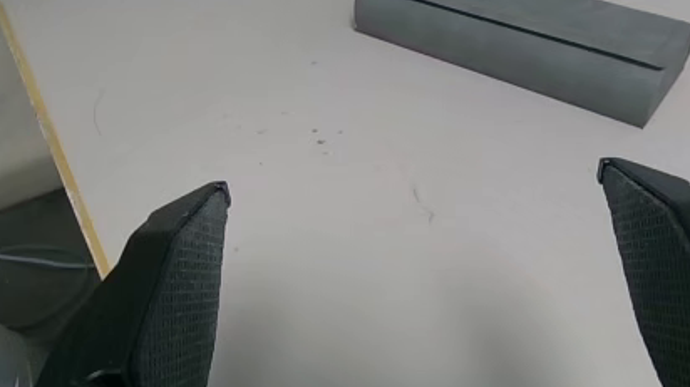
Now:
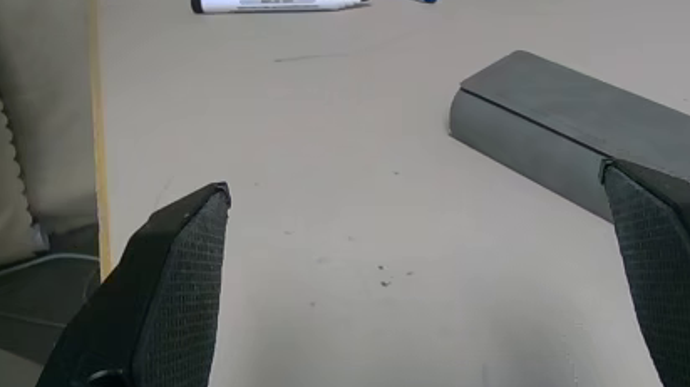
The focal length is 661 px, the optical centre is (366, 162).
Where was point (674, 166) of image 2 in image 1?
[544, 22]
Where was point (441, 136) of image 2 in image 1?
[345, 31]
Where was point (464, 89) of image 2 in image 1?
out of view
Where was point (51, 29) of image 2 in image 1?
out of view
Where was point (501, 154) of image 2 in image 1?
[403, 38]
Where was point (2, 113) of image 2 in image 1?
out of view
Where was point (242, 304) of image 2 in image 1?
[199, 170]
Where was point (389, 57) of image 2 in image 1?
out of view
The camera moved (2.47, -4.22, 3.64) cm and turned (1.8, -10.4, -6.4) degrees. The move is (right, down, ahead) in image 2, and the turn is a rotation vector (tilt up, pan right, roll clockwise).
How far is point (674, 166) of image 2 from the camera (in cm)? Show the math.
In image 1: (544, 22)
Lens distortion: small
Corrected for the turn = (544, 22) rotated by (-1.8, 10.4, 6.4) degrees = (694, 63)
Disparity in y = 63 - 166 = -103 px
Pixels from centre = 63 - 162 = -99 px
Depth = (focal length * move down - pixels from centre * move ahead) / disparity = (661 * (-4.22) - (-99) * 3.64) / (-103) = (-2789.42 - (-360.36)) / (-103) = -2429.06 / (-103) = 23.6 cm
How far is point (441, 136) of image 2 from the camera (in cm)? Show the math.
In image 1: (345, 31)
Lens distortion: small
Corrected for the turn = (345, 31) rotated by (-1.8, 10.4, 6.4) degrees = (479, 56)
Disparity in y = 56 - 136 = -80 px
Pixels from centre = 56 - 162 = -106 px
Depth = (focal length * move down - pixels from centre * move ahead) / disparity = (661 * (-4.22) - (-106) * 3.64) / (-80) = (-2789.42 - (-385.84)) / (-80) = -2403.58 / (-80) = 30.0 cm
